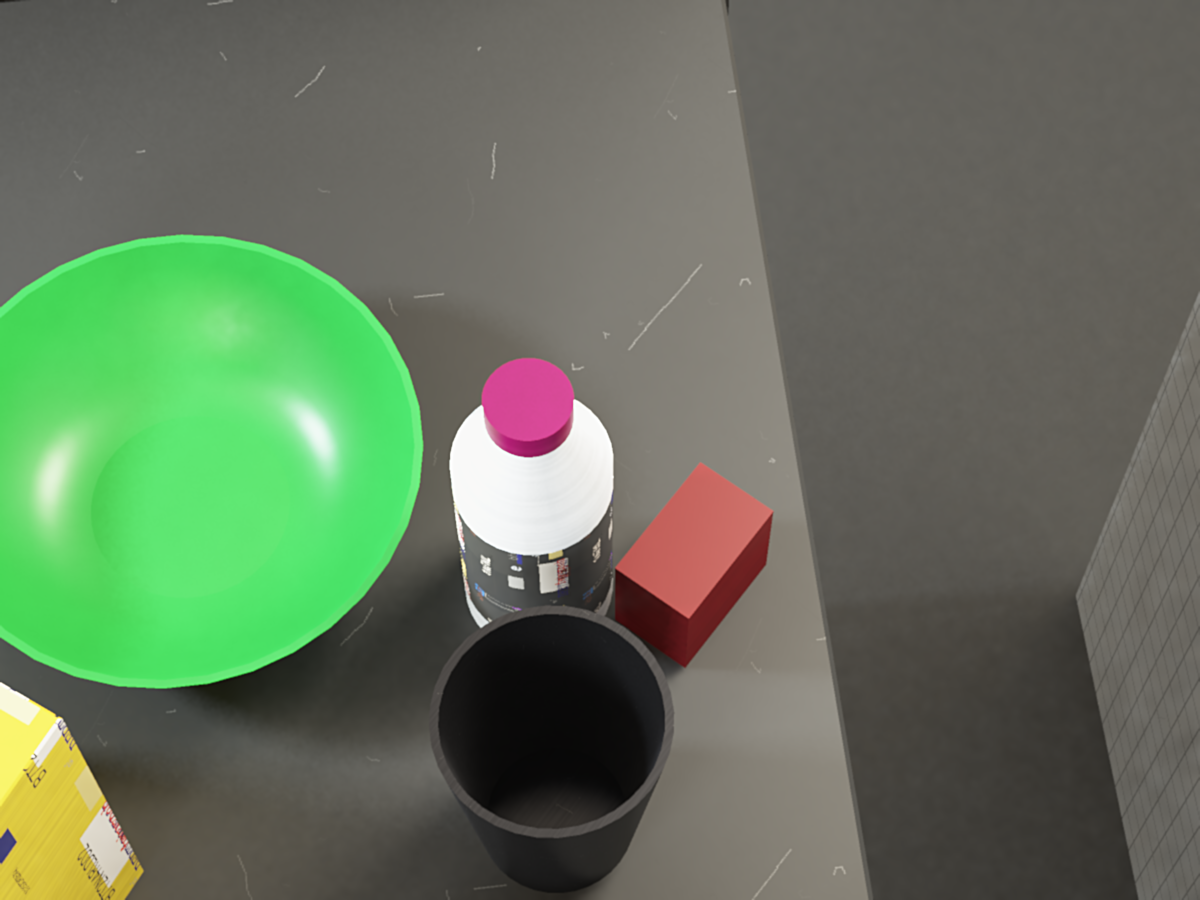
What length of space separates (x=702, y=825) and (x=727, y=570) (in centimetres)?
9.4

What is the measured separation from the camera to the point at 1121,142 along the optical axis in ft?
6.932

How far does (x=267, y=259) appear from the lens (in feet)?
3.403

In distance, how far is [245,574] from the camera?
1.031 m

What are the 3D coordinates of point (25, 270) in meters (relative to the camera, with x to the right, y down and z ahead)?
(-0.229, -0.072, 1.091)

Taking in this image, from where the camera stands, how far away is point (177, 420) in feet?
3.472

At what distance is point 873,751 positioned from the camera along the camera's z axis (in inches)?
74.91

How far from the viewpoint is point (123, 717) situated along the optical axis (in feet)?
3.317

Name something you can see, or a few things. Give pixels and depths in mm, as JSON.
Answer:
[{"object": "cup", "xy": [552, 741], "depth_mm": 996}, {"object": "bottle", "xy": [533, 496], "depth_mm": 910}]

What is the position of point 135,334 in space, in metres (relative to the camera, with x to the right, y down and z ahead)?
(-0.179, -0.045, 1.056)

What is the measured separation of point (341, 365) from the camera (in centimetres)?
104.3

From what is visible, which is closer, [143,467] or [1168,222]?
[143,467]

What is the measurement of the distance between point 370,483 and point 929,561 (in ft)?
3.254

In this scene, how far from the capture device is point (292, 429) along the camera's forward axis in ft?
3.461

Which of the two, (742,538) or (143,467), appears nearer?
(742,538)

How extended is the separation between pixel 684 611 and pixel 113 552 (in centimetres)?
22.3

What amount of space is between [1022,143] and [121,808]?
1.277 metres

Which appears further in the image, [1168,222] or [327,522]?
[1168,222]
